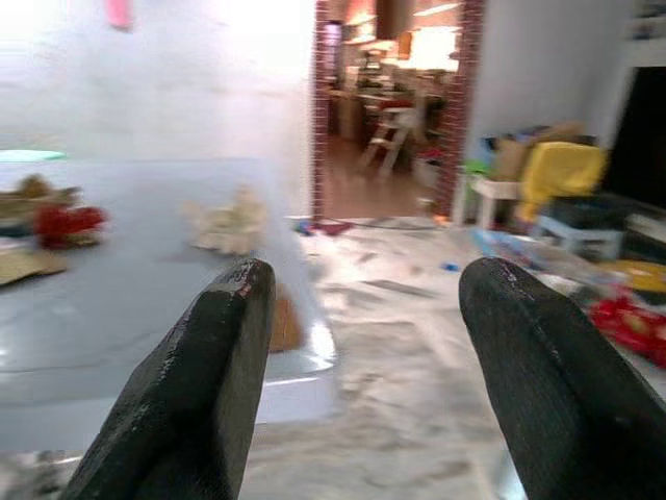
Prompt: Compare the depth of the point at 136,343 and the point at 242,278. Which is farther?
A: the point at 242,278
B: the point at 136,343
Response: B

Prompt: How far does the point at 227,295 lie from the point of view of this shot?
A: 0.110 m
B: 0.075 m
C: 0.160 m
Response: B

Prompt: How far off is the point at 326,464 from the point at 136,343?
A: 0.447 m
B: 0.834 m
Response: B

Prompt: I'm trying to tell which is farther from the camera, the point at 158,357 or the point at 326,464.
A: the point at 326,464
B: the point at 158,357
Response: A

